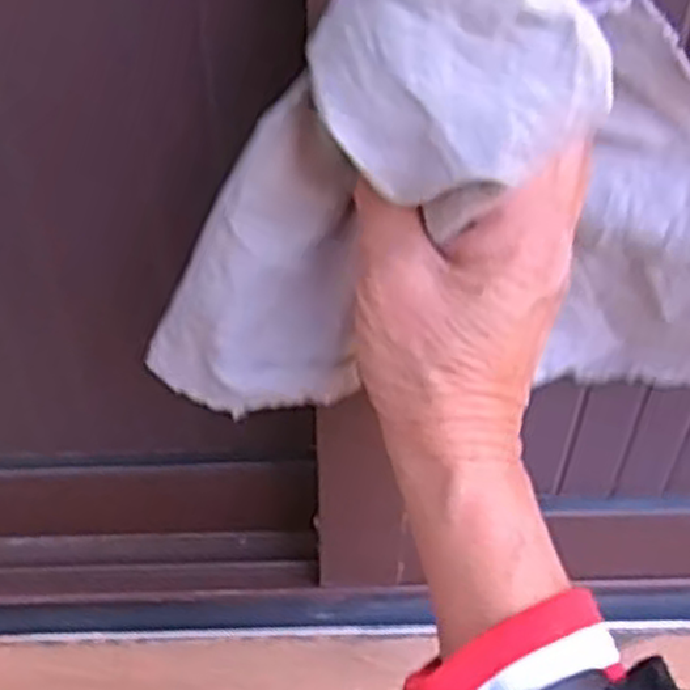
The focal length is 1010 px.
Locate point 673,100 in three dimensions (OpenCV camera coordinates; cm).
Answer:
(10.9, -8.1, 35.7)

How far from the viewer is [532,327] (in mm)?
320

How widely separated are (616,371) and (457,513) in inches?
7.01

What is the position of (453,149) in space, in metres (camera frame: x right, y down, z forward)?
(0.028, -0.051, 0.277)

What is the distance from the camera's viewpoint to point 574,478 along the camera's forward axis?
54.1cm

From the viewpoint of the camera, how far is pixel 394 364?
319 mm

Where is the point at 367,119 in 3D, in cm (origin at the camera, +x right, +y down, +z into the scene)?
(0.6, -6.0, 28.2)

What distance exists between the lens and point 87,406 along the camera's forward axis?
537 millimetres

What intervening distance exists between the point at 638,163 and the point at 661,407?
16.1cm

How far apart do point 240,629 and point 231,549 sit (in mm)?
48

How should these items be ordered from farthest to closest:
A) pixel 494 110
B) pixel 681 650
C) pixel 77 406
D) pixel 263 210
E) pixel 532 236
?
pixel 681 650 > pixel 77 406 > pixel 263 210 > pixel 532 236 > pixel 494 110

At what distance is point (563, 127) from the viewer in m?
0.278

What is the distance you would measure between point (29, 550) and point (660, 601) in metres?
0.378

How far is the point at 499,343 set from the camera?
312 millimetres

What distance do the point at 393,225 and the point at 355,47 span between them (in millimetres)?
68

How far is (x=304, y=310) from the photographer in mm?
375

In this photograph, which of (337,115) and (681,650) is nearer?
(337,115)

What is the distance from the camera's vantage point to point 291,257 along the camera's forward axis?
359 millimetres

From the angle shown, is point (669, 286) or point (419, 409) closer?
point (419, 409)

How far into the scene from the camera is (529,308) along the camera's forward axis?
0.316 m

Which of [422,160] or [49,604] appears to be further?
[49,604]

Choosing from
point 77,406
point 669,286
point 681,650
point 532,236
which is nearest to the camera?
point 532,236
